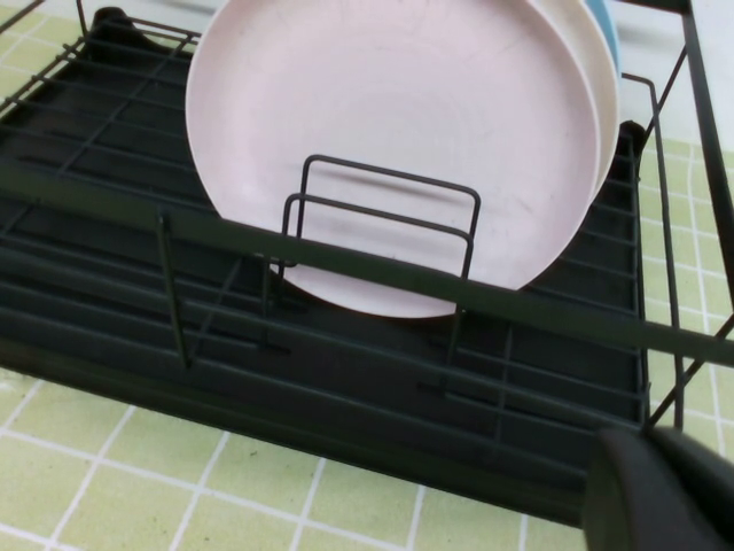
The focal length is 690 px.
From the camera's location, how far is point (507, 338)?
1.284 ft

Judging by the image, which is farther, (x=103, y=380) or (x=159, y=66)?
(x=159, y=66)

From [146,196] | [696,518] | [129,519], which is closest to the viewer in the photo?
[696,518]

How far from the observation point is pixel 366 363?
0.372 meters

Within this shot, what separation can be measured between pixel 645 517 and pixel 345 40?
274 millimetres

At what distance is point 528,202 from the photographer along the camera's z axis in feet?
1.136

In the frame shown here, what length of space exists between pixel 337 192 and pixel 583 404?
0.173 metres

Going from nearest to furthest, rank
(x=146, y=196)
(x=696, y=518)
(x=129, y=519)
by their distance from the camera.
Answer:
(x=696, y=518)
(x=129, y=519)
(x=146, y=196)

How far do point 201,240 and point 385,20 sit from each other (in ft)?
0.436

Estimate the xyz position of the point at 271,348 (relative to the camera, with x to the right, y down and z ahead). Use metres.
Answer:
(-0.046, 0.034, 0.370)

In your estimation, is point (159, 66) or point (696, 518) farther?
point (159, 66)

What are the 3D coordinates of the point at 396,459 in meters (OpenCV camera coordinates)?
(0.019, 0.087, 0.345)

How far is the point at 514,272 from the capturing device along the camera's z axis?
358mm

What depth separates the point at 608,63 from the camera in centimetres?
30.4

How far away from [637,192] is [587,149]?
191mm

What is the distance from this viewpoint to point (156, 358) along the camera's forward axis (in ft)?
1.150

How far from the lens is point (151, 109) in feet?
1.566

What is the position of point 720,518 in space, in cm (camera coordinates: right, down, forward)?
(4.7, 3.0, 9.0)

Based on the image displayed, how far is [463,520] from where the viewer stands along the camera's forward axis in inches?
13.34

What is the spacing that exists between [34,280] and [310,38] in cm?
19.5

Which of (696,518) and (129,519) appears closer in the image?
(696,518)

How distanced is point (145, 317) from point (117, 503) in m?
0.097

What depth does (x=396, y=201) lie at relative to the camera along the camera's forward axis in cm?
36.0
